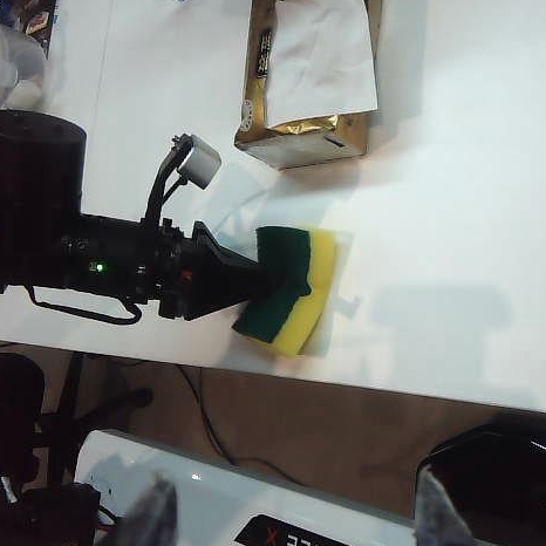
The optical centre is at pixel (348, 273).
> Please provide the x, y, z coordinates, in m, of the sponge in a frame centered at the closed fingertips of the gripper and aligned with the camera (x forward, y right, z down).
(0.320, -0.044, -0.001)
